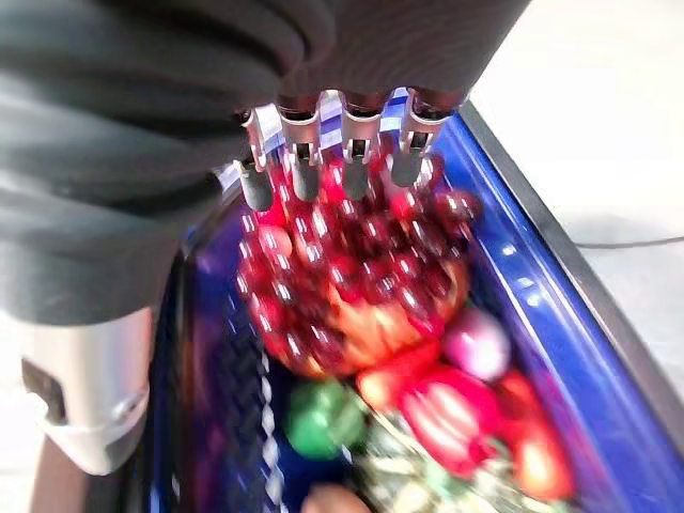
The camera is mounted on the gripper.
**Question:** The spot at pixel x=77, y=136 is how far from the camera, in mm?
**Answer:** 40

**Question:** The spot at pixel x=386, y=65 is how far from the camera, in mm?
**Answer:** 77

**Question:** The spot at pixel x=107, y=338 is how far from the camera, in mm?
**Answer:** 57

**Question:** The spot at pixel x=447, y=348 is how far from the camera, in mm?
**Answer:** 298

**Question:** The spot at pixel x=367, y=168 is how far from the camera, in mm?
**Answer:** 162

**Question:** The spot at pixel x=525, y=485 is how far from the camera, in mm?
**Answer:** 268

